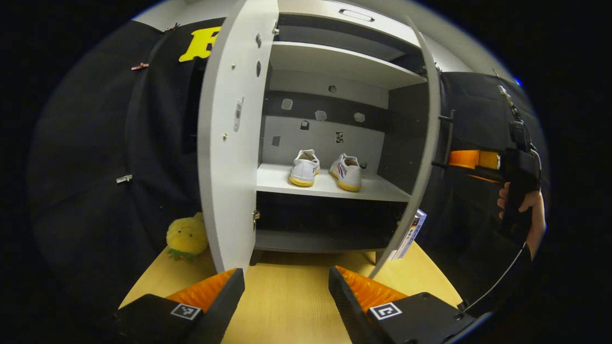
1. From which side should air be blown at the yellow round plush toy to move it toward the photo's middle, left or right?
left
2. If the image is covered over from the bottom upward, is the white shoe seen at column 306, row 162 hidden before the yellow round plush toy?
no
3. If the yellow round plush toy is struck on the side facing toward the white shoe, which way does it get knocked from the camera's view, right or left?
left
